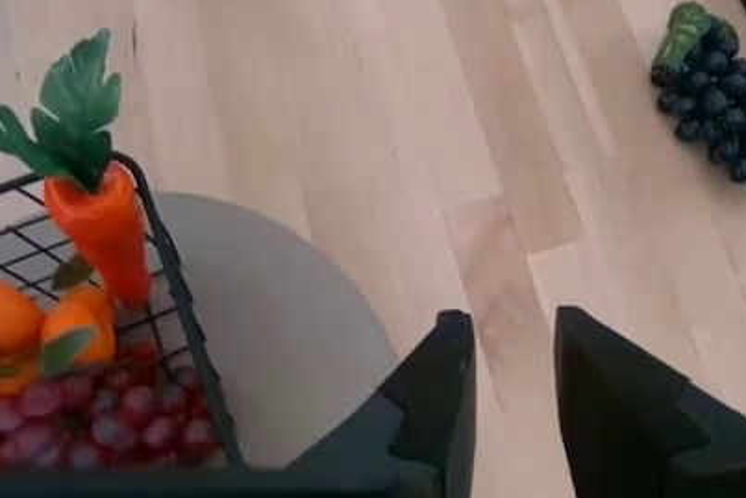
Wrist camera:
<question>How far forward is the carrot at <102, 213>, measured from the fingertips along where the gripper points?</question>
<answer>around 0.177 meters</answer>
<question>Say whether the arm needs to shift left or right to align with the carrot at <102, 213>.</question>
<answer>left</answer>
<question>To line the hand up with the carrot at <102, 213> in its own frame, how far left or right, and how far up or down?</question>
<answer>left by 0.173 meters / down by 0.031 meters</answer>
